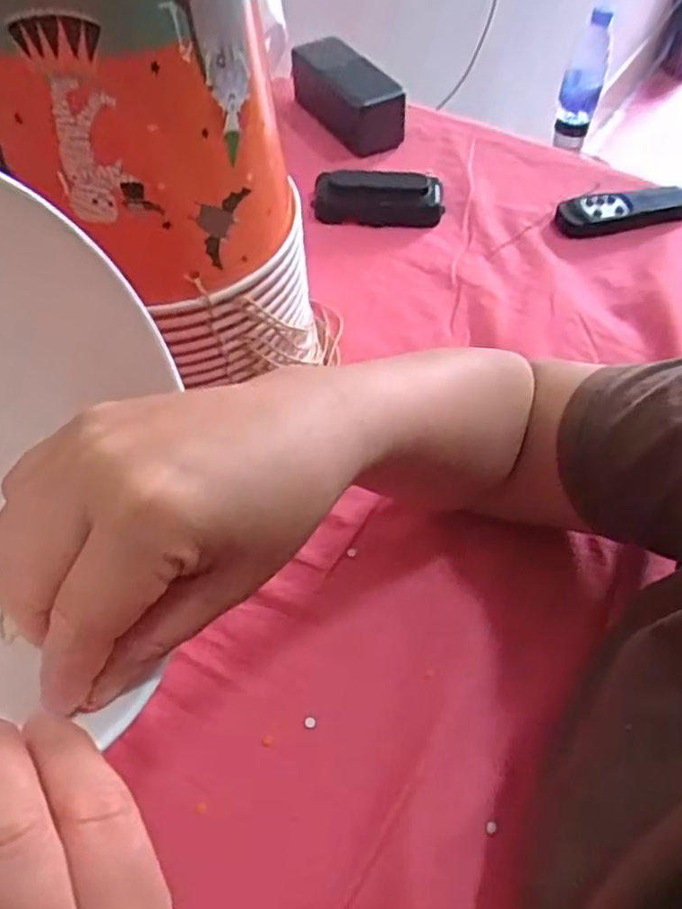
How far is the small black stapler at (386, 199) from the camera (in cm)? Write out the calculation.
Opposite edges: (312, 196), (443, 201)
True size ≈ 10.8 cm
Size in pixels = sqrt((443 - 312)^2 + (201 - 196)^2) = 131 px
Focal length ≈ 700 px
Distance from the camera = focal length * true size / size in pixels = 700 * 10.8 / 131 = 57.7 cm
